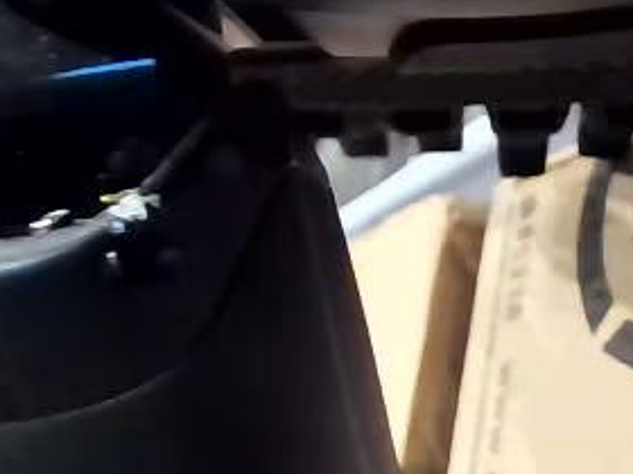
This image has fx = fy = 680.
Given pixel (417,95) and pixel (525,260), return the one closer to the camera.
Pixel (417,95)

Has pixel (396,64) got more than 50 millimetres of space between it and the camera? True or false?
True

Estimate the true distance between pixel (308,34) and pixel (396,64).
9 millimetres

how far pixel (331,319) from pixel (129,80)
30 millimetres

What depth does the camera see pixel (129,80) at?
63 millimetres

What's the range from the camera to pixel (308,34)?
64 millimetres

